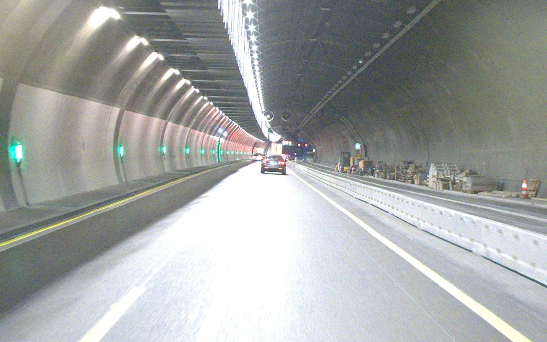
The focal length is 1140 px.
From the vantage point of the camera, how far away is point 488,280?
44.5 feet

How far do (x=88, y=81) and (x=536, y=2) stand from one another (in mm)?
13859

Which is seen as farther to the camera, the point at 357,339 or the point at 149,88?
the point at 149,88

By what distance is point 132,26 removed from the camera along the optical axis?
114 ft

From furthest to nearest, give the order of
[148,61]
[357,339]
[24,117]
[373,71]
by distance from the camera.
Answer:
[373,71] → [148,61] → [24,117] → [357,339]

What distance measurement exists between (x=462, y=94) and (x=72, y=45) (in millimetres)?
33031

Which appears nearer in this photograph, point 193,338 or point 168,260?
point 193,338

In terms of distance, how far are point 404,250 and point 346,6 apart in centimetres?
3496

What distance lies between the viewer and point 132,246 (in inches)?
722

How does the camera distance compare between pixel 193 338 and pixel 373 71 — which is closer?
pixel 193 338

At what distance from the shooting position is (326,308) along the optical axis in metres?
11.1

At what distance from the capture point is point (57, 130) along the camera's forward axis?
32119mm

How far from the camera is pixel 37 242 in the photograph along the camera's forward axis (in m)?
18.8

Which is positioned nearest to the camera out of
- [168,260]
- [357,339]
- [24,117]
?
[357,339]

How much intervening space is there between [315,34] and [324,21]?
8386 mm

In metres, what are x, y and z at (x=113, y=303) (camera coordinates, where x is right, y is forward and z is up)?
(-1.57, 11.28, -1.29)

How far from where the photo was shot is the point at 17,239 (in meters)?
19.3

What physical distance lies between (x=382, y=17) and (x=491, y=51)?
8739 millimetres

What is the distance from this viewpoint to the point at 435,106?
70668 mm

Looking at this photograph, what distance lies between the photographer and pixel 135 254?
55.2 ft

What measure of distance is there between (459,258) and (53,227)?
352 inches

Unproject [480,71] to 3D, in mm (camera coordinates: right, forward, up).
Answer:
(9200, 50863, 4406)

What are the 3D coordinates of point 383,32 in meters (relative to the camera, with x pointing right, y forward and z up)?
(5.57, 58.21, 7.00)
